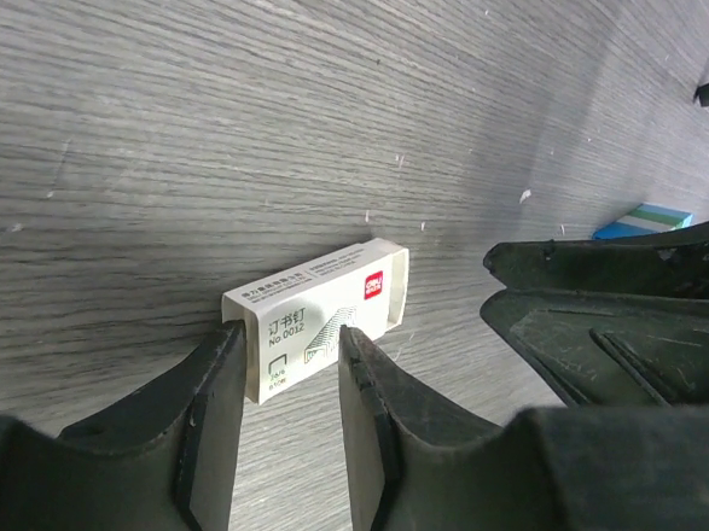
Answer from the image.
### From this vantage point, how far off is the spot at pixel x=198, y=272? Tell me briefly.
Looks like 133 mm.

### how far between the blue-green-white box at x=643, y=217 and the spot at pixel x=198, y=272
Answer in a sentence.
I'd say 361 mm.

### What's the distance to the blue-green-white box at x=643, y=217 from the camera position? Tell me briefly.
395 mm, roughly.

### How far off is the spot at pixel x=25, y=244 from whoever took this picture? Answer in a sentence.
I'd say 98 mm.

